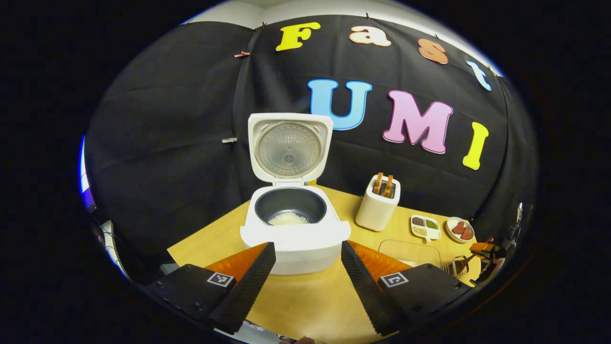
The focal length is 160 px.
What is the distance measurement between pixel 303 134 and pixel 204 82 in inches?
29.54

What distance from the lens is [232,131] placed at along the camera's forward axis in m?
0.884

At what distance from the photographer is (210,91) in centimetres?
62.5

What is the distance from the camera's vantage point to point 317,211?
1.467 ft

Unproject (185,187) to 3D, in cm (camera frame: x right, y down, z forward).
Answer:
(-70.6, 7.3, 68.1)

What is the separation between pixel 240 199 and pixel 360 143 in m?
0.904

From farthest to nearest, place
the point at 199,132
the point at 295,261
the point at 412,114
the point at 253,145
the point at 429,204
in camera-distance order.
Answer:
the point at 199,132 → the point at 429,204 → the point at 412,114 → the point at 253,145 → the point at 295,261

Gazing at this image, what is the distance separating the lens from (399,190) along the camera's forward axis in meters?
0.485

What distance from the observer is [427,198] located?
1.959ft

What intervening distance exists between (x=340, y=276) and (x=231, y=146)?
3.257 feet

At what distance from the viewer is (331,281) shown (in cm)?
31.0

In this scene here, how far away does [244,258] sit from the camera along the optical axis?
10.2cm

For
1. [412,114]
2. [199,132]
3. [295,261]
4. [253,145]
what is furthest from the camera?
[199,132]

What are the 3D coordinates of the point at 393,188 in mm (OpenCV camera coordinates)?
(322, 51, 502)

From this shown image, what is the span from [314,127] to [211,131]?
0.700m

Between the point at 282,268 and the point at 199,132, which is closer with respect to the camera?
the point at 282,268

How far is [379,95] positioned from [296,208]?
2.199 feet

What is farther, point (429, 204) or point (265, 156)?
point (429, 204)

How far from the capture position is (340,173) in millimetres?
759

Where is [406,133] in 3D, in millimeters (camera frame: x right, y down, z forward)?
(458, -223, 567)

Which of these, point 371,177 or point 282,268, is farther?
point 371,177

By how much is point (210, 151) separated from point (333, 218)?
2.711 feet

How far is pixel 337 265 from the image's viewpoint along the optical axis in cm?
36.3
